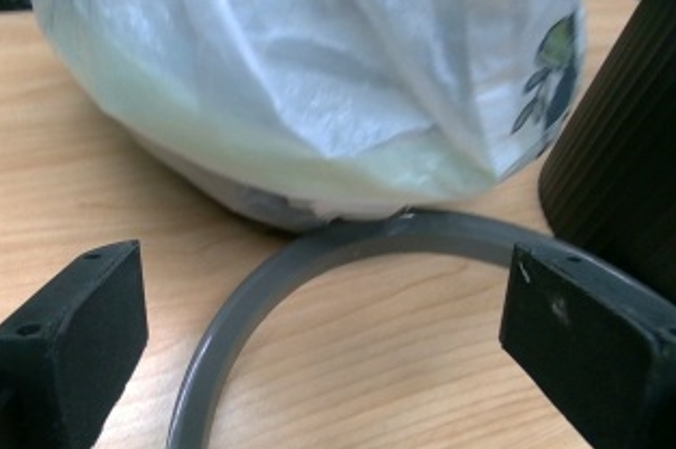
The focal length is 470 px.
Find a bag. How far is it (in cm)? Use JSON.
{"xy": [305, 80], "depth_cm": 15.0}
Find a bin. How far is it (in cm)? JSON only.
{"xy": [649, 145], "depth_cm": 21.2}
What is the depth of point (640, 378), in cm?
6.4
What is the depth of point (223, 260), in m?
0.24
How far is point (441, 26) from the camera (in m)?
0.13
